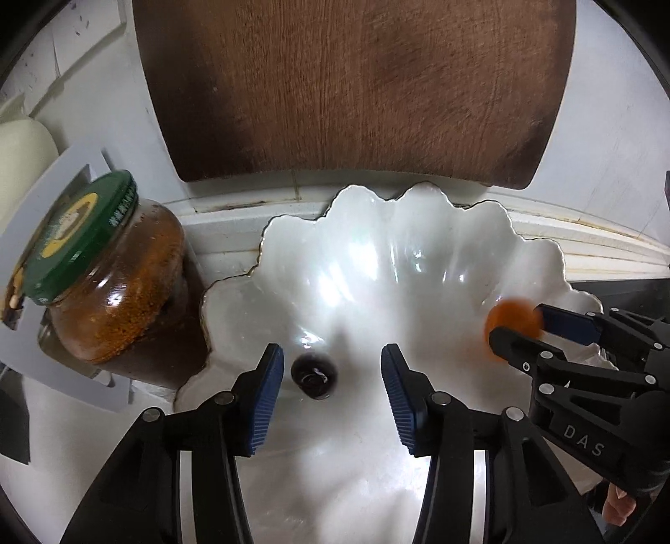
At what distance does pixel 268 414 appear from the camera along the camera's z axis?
87 millimetres

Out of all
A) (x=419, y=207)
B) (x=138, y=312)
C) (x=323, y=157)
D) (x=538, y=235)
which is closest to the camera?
(x=138, y=312)

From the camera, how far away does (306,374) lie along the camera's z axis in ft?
0.487

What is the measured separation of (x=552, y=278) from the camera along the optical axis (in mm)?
154

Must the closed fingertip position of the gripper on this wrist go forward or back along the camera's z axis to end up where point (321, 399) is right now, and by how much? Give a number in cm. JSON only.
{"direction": "forward", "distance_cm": 2.5}

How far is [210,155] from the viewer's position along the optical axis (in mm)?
142

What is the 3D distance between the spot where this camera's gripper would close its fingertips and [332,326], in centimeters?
5.2

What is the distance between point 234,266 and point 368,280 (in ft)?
0.433

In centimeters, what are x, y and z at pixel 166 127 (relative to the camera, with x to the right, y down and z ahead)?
(-10.7, -10.2, 11.8)

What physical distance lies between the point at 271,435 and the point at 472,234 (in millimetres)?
211

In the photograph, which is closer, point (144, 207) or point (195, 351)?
point (144, 207)

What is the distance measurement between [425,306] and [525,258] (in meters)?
0.099

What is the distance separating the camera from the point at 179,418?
6.9cm

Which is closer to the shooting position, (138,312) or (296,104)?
(138,312)

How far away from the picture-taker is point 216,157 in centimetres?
14.4

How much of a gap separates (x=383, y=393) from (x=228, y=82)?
21.7 cm

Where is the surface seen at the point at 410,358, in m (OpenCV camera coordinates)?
(0.057, 0.054, 0.175)

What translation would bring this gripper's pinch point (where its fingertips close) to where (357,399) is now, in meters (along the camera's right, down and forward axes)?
(0.017, 0.042, 0.028)

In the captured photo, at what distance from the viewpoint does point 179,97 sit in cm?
10.4

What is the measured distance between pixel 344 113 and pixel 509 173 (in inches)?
4.89

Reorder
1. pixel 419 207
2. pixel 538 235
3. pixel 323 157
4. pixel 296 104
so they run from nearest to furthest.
pixel 296 104 → pixel 323 157 → pixel 419 207 → pixel 538 235

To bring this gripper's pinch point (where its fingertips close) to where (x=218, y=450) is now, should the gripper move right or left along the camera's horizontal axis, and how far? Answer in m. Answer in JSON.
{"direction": "left", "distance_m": 0.030}

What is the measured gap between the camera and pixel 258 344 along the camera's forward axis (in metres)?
0.148

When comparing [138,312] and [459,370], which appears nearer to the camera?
[138,312]

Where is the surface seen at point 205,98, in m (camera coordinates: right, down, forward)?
(-0.074, -0.109, 0.108)

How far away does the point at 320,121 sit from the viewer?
12.8cm

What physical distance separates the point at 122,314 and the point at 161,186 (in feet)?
0.531
